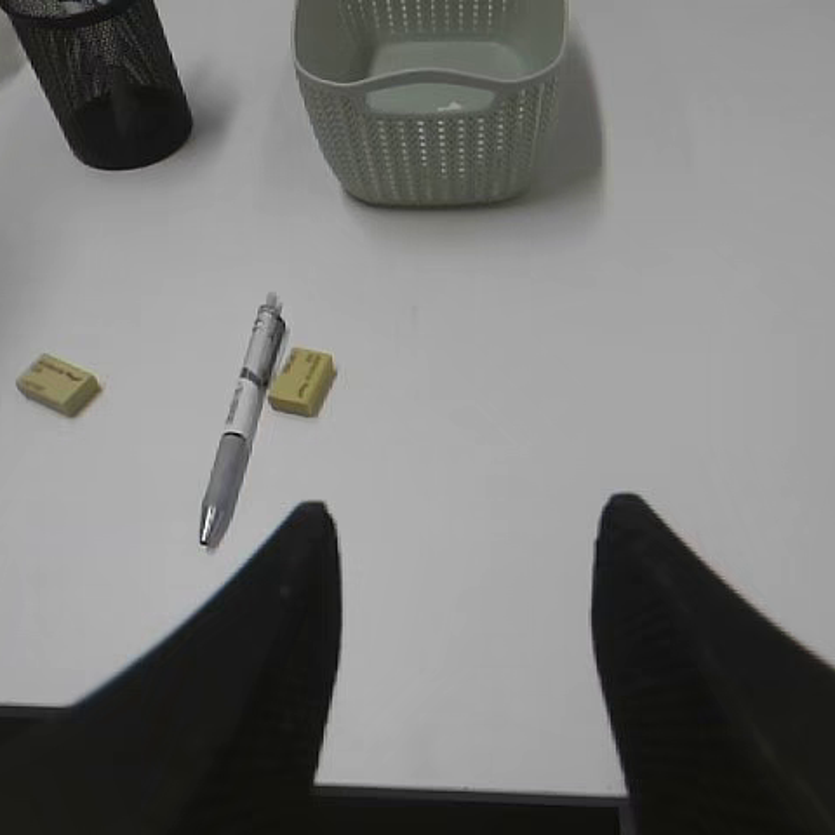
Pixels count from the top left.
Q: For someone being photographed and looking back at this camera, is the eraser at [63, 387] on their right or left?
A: right
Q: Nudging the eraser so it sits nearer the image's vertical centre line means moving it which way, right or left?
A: right
